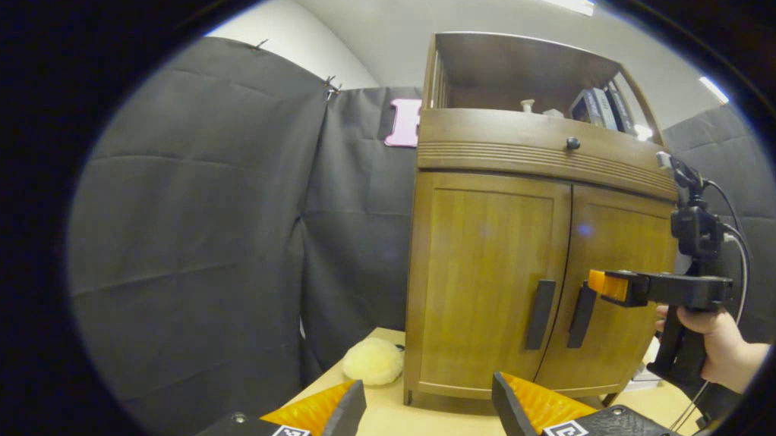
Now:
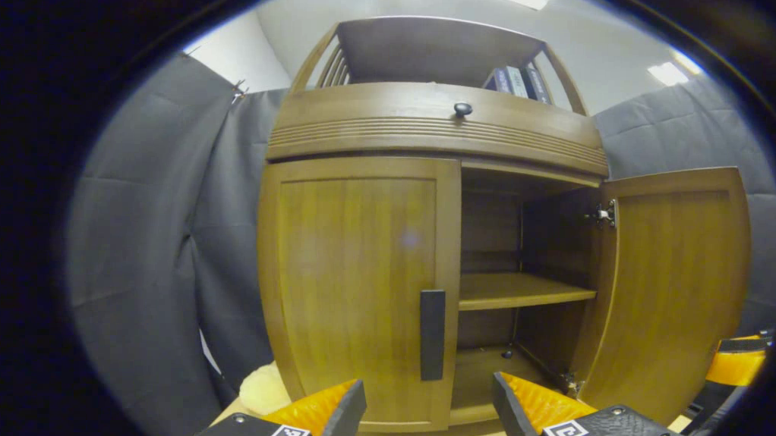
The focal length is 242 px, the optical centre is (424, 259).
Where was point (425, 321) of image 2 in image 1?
[536, 305]
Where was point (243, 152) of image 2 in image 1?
[350, 145]
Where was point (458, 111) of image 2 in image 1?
[568, 144]
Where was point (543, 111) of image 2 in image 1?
[630, 143]
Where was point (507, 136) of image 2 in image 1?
[605, 167]
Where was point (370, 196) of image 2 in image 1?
[507, 208]
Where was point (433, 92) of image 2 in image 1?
[547, 124]
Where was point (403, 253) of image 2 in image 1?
[527, 253]
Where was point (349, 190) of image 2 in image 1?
[491, 202]
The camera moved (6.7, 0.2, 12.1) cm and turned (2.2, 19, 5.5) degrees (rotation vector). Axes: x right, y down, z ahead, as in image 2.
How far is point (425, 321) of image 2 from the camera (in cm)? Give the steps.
Same point in image 1: (536, 305)
Lens distortion: too large to triangulate
Estimated depth: about 30.6 cm
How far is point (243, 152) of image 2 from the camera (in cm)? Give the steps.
Same point in image 1: (350, 145)
Lens distortion: too large to triangulate
Estimated depth: about 72.1 cm
